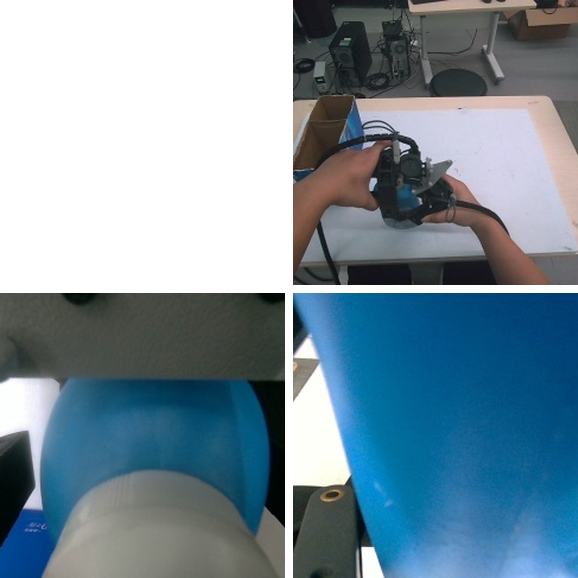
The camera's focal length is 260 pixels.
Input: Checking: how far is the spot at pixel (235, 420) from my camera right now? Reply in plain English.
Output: The spot at pixel (235, 420) lies at roughly 2.9 inches from the camera.
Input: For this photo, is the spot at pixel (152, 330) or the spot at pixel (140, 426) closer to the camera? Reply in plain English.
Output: Between the spot at pixel (152, 330) and the spot at pixel (140, 426), the one closer to the camera is the spot at pixel (152, 330).
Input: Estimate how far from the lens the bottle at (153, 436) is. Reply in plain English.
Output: The bottle at (153, 436) sits 2.9 inches from the camera.
